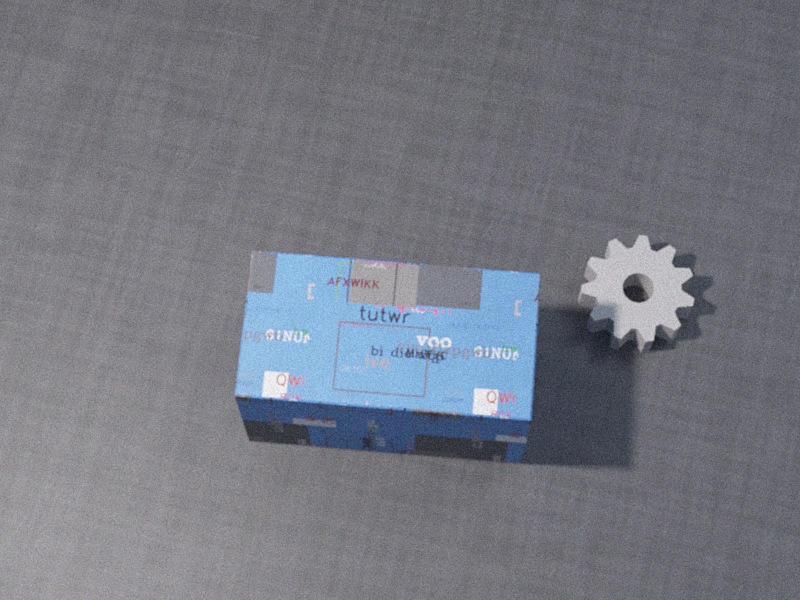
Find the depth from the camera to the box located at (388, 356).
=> roughly 0.824 m
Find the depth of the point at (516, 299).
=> roughly 0.833 m
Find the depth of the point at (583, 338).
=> roughly 0.909 m
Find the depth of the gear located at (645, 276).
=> roughly 0.902 m
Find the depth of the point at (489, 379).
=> roughly 0.821 m
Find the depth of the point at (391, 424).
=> roughly 0.842 m
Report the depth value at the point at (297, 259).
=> roughly 0.839 m
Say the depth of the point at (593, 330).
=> roughly 0.907 m
